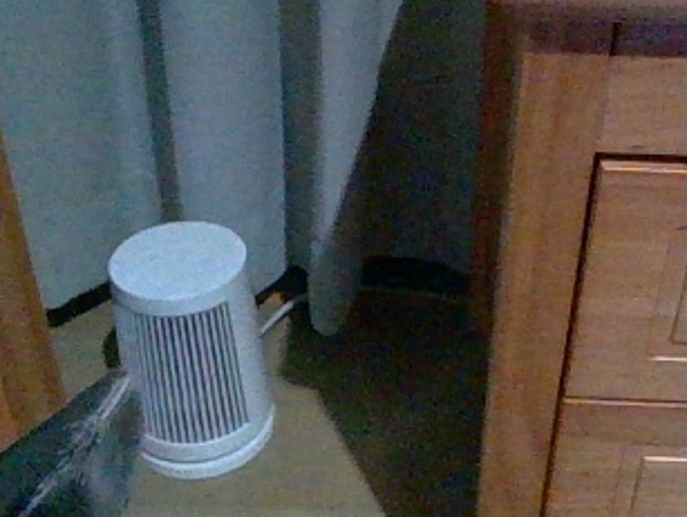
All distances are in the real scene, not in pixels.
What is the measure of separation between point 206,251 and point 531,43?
1.438 ft

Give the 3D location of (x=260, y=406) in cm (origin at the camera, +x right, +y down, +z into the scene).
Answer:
(-7.1, 12.9, 80.0)

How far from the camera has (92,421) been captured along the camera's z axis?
0.307 ft

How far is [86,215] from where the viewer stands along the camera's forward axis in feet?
2.87

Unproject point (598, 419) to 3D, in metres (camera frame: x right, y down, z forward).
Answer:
(0.141, 0.089, 0.488)

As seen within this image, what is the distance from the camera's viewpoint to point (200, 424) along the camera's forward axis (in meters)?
0.77

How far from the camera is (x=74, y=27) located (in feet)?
2.58

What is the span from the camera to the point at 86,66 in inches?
31.85

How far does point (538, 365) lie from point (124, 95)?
1.726 ft

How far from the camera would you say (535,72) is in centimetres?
37.2

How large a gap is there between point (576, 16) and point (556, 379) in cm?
20.5

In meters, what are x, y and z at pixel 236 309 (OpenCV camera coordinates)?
(-0.086, 0.041, 0.738)

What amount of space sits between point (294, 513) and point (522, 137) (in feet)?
1.53

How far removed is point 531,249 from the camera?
42.6 cm

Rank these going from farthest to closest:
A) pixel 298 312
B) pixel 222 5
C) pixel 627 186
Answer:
1. pixel 298 312
2. pixel 222 5
3. pixel 627 186

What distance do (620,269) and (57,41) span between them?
559 mm

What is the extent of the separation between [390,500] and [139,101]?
1.415 ft

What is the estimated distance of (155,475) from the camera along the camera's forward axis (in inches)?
31.43

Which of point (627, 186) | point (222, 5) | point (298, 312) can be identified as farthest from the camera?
point (298, 312)

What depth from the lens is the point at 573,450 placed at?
19.95 inches

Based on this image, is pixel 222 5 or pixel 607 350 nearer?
pixel 607 350

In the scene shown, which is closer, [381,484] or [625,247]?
[625,247]
